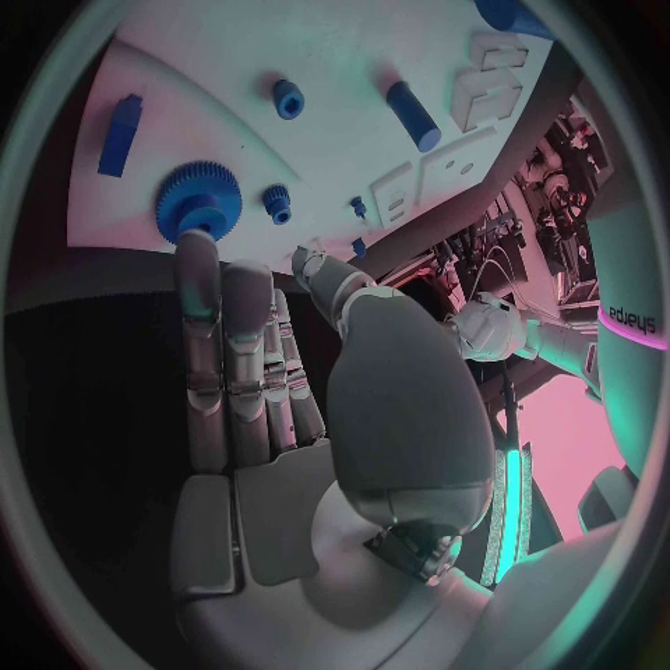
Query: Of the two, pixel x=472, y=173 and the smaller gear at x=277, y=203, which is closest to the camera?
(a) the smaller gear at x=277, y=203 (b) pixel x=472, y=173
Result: (a) the smaller gear at x=277, y=203
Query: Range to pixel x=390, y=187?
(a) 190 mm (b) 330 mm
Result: (a) 190 mm
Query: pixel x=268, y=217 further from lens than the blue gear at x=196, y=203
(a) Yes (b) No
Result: (a) Yes
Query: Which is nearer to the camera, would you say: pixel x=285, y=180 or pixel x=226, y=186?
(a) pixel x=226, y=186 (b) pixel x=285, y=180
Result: (a) pixel x=226, y=186
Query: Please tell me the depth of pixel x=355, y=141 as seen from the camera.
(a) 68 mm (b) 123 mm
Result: (b) 123 mm
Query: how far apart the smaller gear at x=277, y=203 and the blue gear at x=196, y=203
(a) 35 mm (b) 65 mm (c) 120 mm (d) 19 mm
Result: (b) 65 mm
